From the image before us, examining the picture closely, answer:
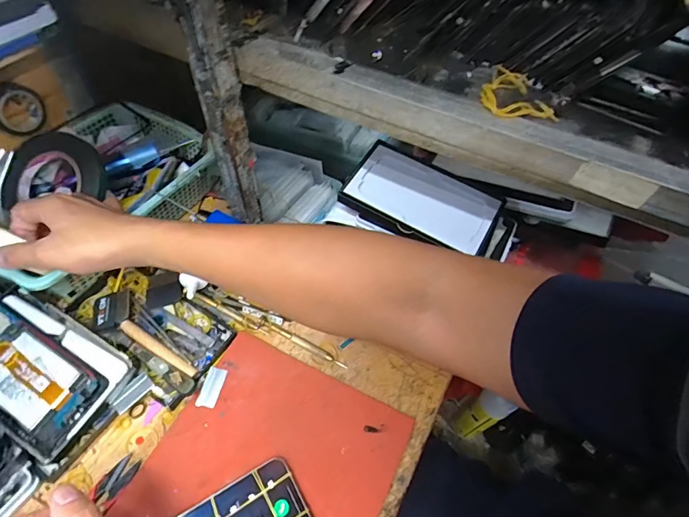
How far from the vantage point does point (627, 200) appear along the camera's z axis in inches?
11.18

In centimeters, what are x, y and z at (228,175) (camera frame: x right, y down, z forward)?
(-12.8, -9.2, 44.6)

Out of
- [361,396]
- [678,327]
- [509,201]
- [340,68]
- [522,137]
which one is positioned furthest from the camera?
[509,201]

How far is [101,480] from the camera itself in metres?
0.354

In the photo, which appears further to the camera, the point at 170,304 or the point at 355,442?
the point at 170,304

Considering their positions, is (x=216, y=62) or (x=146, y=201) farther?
(x=146, y=201)

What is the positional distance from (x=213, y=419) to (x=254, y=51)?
34.2 cm

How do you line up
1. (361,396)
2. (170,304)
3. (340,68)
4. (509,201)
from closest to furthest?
(340,68) → (361,396) → (170,304) → (509,201)

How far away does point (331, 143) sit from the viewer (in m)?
0.767

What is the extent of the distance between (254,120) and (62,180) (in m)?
0.399

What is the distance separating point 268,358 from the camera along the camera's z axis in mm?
424

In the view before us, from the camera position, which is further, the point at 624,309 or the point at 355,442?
the point at 355,442

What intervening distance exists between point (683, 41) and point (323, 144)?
0.563 m

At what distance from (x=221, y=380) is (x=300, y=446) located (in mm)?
104

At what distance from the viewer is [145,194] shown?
47.1cm

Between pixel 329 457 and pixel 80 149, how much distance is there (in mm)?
421

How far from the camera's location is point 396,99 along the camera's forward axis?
32.1cm

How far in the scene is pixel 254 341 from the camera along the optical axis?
0.435m

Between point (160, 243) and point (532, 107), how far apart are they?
318mm

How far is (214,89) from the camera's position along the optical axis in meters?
0.369

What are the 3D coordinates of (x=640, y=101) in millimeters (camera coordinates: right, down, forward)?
(212, -112, 289)

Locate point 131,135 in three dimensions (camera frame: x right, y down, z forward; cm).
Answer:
(-28.9, -16.8, 54.8)

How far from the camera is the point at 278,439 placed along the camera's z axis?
37.5 cm
